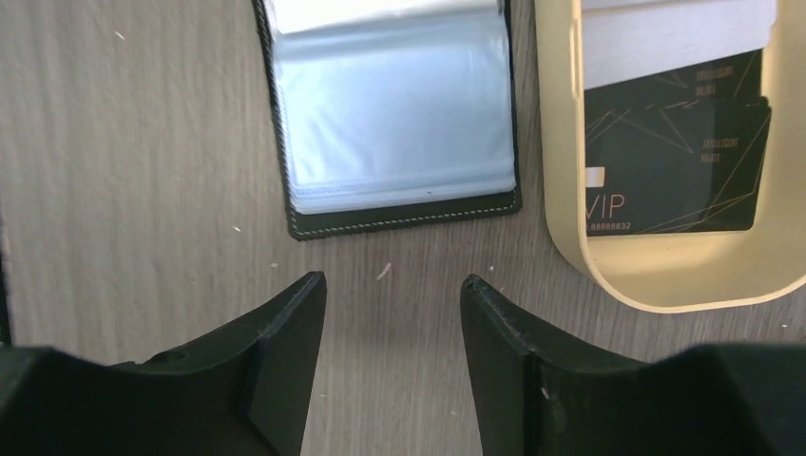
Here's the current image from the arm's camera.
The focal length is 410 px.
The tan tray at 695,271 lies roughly 13.8 centimeters from the fingertips.
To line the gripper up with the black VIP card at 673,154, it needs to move 12.0 centimeters to the right.
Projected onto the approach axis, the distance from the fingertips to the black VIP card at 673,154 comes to 5.4 centimeters.
